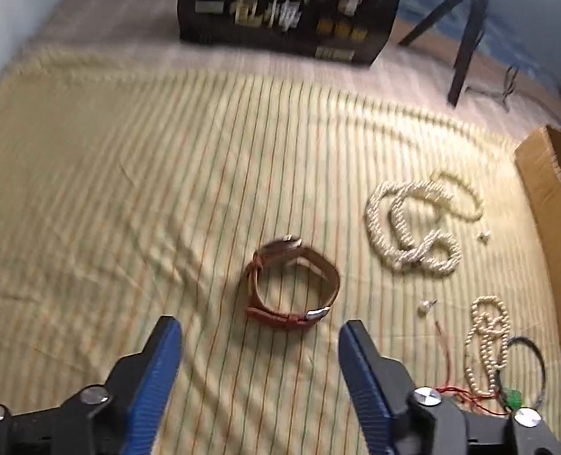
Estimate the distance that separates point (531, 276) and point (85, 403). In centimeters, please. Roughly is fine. 37 cm
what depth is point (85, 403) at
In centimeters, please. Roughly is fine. 6 cm
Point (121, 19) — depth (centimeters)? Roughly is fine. 36 cm
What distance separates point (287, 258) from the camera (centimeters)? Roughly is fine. 23 cm
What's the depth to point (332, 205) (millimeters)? 278 mm
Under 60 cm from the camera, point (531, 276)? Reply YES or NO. YES
